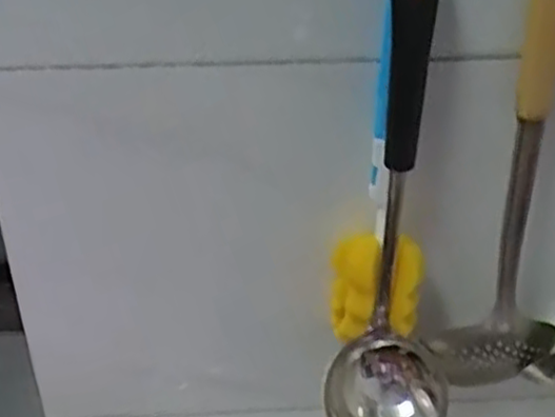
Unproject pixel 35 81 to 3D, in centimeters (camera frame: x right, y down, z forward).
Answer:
(-14.7, -7.7, 46.1)

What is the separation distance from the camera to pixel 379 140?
1.519 ft

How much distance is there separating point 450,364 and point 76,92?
0.315 metres

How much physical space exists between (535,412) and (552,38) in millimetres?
368

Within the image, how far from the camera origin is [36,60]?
41.9 cm

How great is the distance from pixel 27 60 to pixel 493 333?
34.2cm

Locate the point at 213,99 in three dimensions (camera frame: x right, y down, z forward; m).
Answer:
(-0.042, -0.071, 0.496)

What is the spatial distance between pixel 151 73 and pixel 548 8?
22.9cm

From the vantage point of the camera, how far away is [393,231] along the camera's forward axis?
0.490 m

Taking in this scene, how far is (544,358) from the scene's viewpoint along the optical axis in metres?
0.546

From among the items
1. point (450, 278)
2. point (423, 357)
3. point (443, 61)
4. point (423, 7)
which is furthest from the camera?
point (450, 278)

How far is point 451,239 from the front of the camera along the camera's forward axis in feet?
2.113

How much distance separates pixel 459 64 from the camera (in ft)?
1.502

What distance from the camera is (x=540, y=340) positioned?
542 mm

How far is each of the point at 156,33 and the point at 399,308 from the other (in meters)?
0.246

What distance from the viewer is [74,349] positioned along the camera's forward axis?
0.803 metres

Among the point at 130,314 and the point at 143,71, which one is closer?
the point at 143,71

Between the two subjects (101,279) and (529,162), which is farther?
(101,279)

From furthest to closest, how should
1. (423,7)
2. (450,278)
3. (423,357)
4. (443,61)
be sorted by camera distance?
(450,278) > (423,357) > (443,61) > (423,7)

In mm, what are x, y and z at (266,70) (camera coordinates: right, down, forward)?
(-7, -91, 502)

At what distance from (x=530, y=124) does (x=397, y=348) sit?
0.568 feet

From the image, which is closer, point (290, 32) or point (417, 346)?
point (417, 346)

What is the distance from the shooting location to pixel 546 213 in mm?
521
